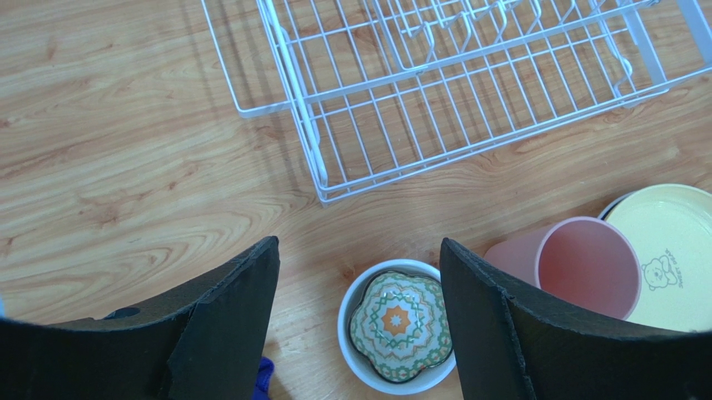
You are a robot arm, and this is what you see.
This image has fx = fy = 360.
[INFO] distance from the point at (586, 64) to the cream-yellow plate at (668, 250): 24 cm
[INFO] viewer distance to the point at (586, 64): 44 cm
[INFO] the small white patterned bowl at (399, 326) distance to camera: 36 cm
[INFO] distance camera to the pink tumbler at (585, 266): 31 cm
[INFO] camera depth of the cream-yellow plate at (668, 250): 40 cm
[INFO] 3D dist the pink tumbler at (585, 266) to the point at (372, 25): 34 cm
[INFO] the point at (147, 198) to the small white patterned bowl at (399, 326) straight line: 29 cm
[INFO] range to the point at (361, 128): 40 cm
